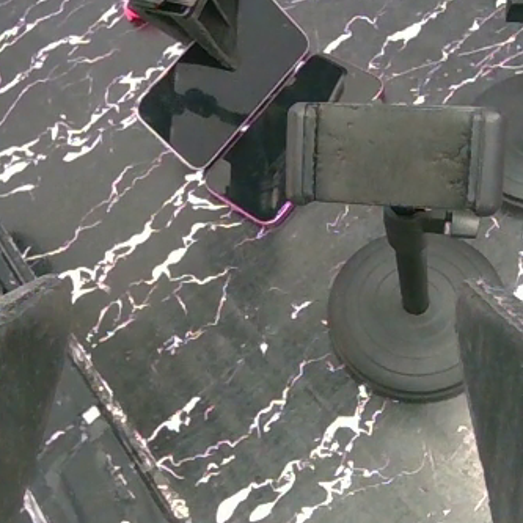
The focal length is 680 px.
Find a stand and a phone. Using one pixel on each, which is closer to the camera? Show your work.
Stand: pixel (402, 278), depth ≈ 37.1 cm
Phone: pixel (203, 101), depth ≈ 54.7 cm
Compare the depths: 37.1 < 54.7
Closer to the camera: stand
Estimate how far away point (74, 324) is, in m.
0.481
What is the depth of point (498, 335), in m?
0.119
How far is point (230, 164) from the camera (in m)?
0.514
